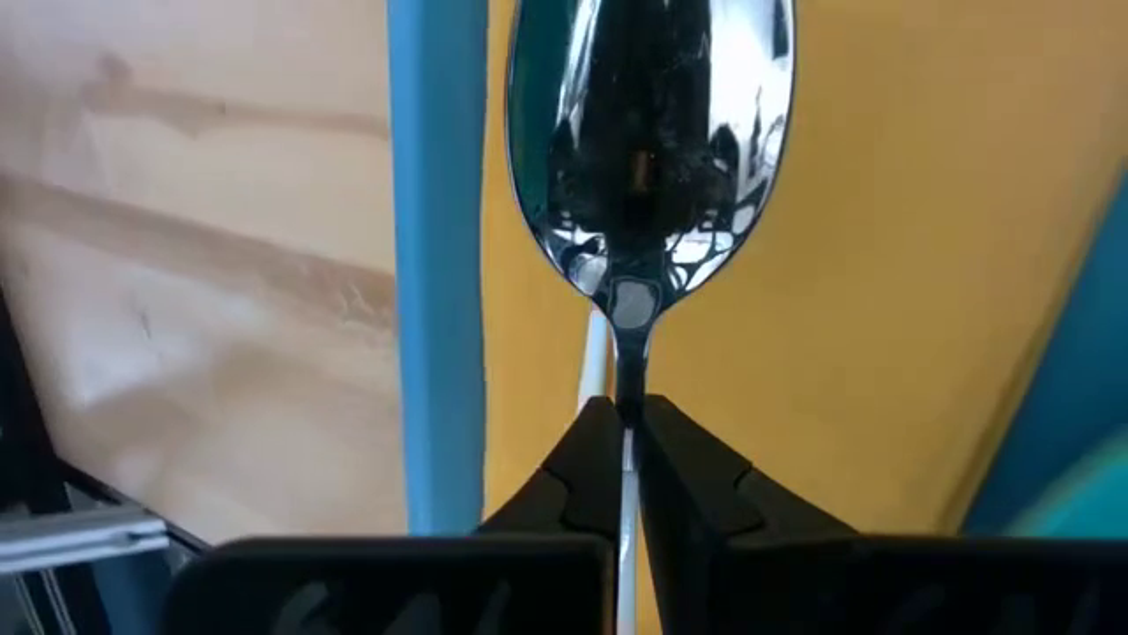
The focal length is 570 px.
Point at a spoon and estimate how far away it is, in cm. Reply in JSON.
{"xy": [647, 94], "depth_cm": 8.2}
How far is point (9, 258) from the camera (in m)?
0.291
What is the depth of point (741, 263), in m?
0.118
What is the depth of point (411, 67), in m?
0.127
